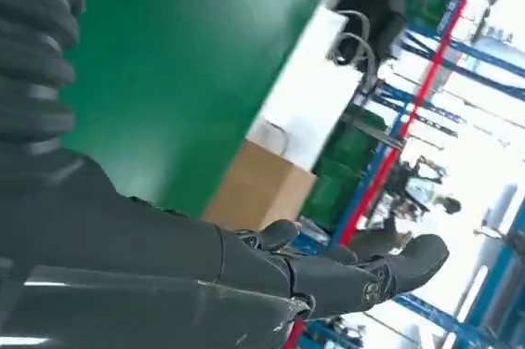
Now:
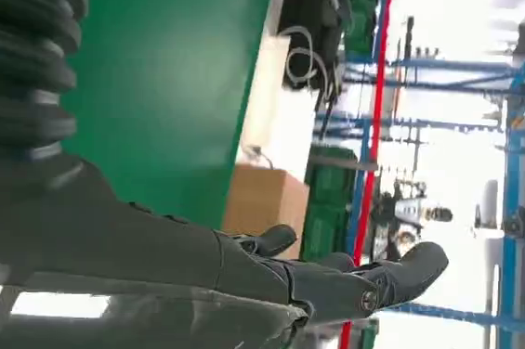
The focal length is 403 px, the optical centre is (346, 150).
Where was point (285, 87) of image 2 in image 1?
[329, 61]
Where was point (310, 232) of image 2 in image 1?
[316, 186]
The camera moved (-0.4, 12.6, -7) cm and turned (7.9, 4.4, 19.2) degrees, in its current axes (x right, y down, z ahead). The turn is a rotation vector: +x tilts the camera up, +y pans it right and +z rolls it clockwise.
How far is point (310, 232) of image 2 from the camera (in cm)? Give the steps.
Match in image 1: (316, 186)
Lens distortion: small
Without the rotation = (316, 186) rotated by (-7.9, -4.4, -19.2) degrees = (308, 256)
Disparity in y = 256 − 232 = 24 px
Pixels from centre = 256 − 150 = 106 px
Depth = (focal length × move down − pixels from centre × move ahead) ÷ disparity = (403 × 12.6 − 106 × (-7)) ÷ 24 = (5077.8 − (-742)) ÷ 24 = 5819.8 ÷ 24 = 242.5 cm
